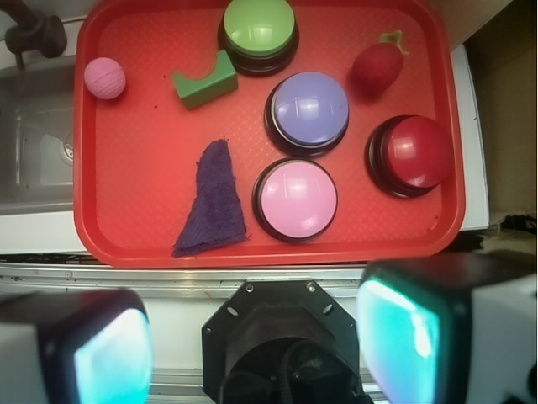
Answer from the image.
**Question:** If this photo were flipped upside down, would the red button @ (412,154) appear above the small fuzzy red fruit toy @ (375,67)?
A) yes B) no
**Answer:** A) yes

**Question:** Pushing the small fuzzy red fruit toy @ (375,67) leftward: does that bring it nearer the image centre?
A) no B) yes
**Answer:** B) yes

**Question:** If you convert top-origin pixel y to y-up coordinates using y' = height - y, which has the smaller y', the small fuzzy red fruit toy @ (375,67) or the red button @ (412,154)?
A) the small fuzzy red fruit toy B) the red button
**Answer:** B) the red button

